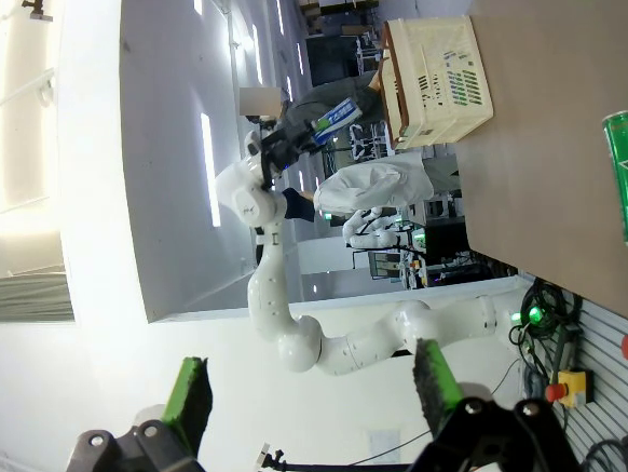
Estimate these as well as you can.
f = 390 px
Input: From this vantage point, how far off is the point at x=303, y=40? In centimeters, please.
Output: 627.8 cm
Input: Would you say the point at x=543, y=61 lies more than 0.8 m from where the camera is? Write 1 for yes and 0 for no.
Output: 0
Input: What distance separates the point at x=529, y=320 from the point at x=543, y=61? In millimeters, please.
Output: 653 mm
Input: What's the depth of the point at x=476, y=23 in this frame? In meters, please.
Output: 0.724 m
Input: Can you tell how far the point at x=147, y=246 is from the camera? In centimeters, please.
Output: 218.2 cm
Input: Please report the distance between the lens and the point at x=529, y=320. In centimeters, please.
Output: 87.4 cm
